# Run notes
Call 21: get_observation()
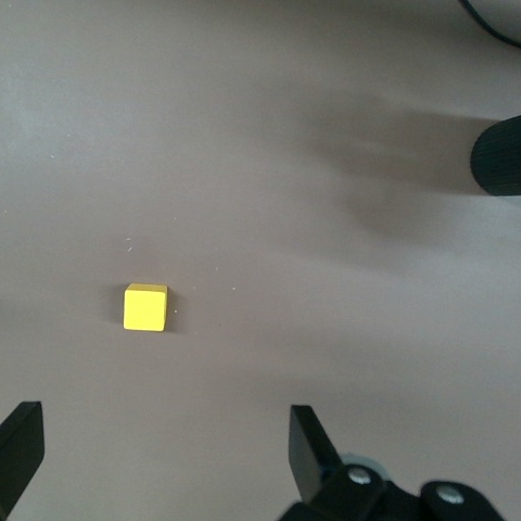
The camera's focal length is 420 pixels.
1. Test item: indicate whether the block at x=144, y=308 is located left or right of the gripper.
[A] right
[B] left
B
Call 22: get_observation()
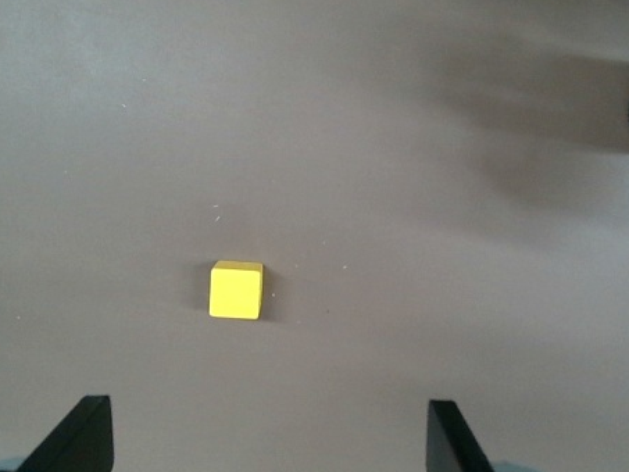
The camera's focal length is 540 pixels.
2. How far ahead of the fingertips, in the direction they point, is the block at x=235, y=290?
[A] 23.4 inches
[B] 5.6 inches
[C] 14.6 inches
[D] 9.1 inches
C
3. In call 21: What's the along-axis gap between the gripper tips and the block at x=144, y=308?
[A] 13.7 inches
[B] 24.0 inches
A
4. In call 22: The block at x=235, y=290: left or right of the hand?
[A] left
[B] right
A
